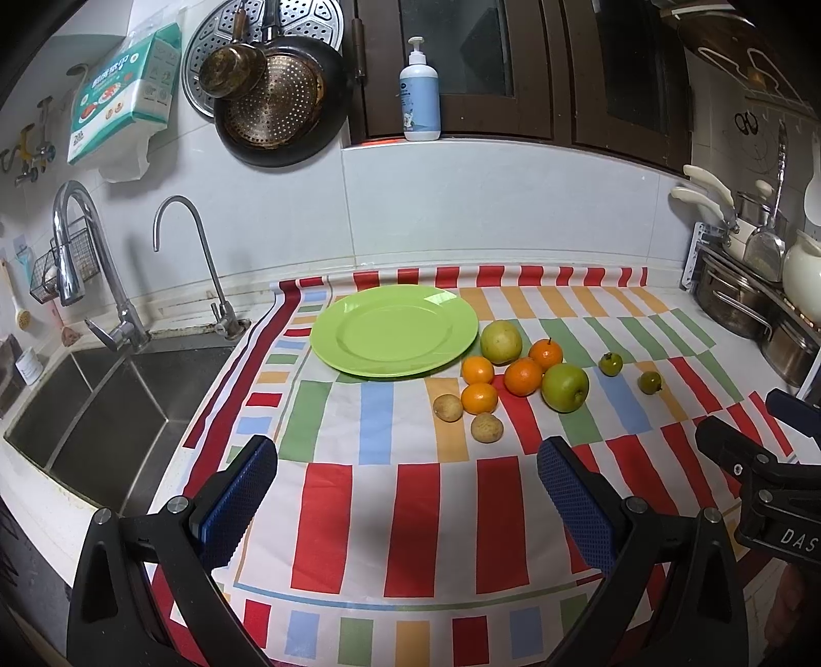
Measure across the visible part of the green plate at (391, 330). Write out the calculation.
Physical size ≈ 21.7 cm
Edges: (310, 338), (477, 323)
Apparent size = √((477 - 310)² + (338 - 323)²) = 168 px
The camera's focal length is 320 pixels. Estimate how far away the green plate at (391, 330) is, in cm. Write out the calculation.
Distance = focal length × physical size / apparent size = 320 × 21.7 / 168 = 41.3 cm
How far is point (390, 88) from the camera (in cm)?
39.7
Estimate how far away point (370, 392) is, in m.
0.334
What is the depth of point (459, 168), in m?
0.430
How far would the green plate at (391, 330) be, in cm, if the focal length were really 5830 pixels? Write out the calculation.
Distance = focal length × physical size / apparent size = 5830 × 21.7 / 168 = 753.0 cm
